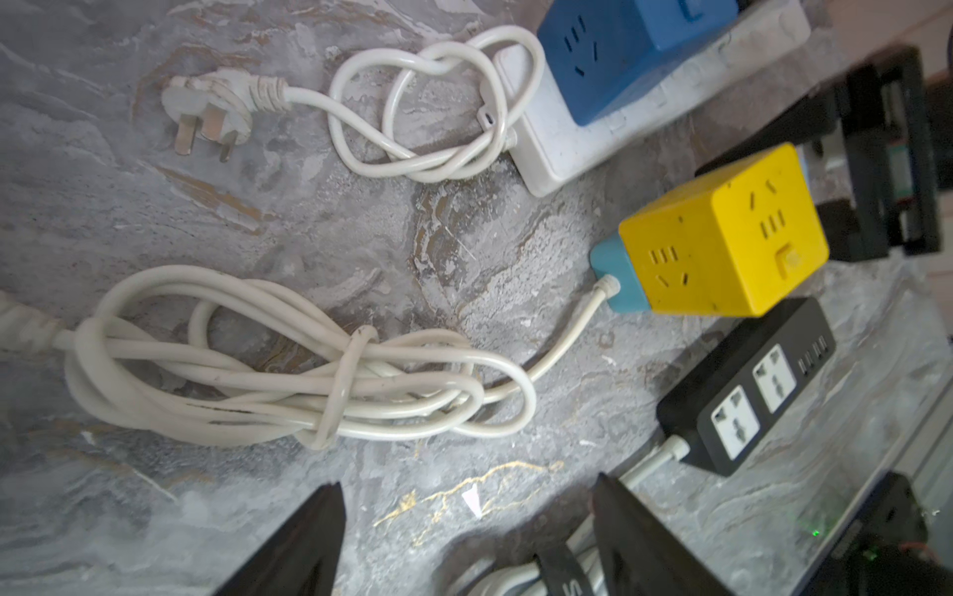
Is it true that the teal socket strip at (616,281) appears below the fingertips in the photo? no
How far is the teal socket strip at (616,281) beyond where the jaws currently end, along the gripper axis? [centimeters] 13.7 centimeters
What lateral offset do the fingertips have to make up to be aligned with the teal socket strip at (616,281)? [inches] 3.8 inches right
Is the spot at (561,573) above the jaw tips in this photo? no
